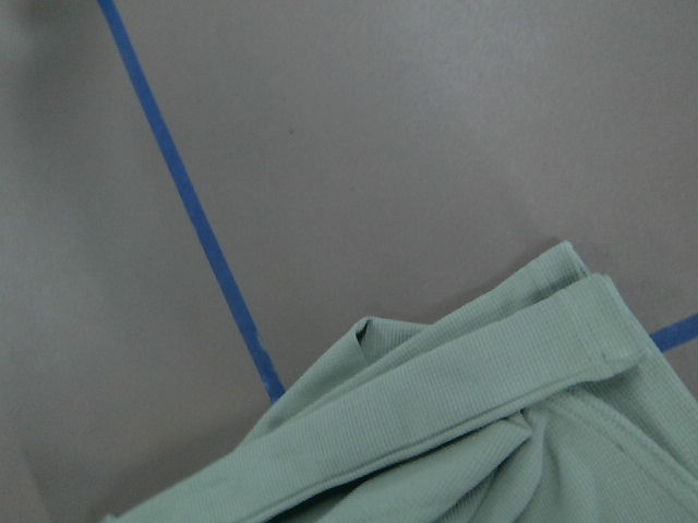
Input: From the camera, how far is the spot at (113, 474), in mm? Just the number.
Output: 283
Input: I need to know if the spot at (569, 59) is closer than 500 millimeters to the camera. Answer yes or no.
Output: Yes.
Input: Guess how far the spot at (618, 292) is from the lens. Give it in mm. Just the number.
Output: 232
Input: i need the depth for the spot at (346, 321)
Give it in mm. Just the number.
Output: 263
